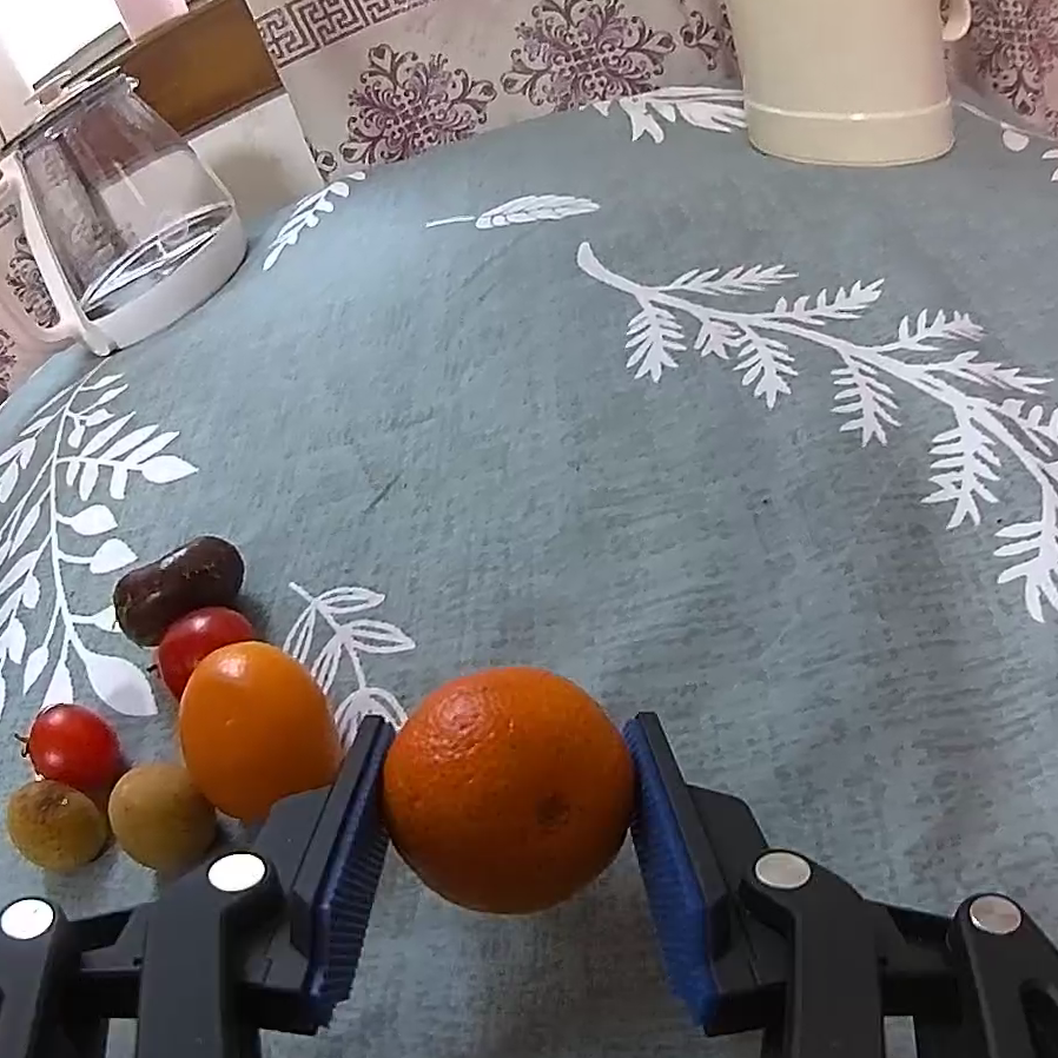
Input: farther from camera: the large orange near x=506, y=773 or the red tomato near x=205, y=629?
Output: The red tomato.
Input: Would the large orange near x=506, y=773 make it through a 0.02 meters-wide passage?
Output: No.
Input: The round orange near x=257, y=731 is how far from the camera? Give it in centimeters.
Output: 14.3 centimeters.
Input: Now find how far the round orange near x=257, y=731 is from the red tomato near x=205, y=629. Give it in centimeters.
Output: 4.7 centimeters.
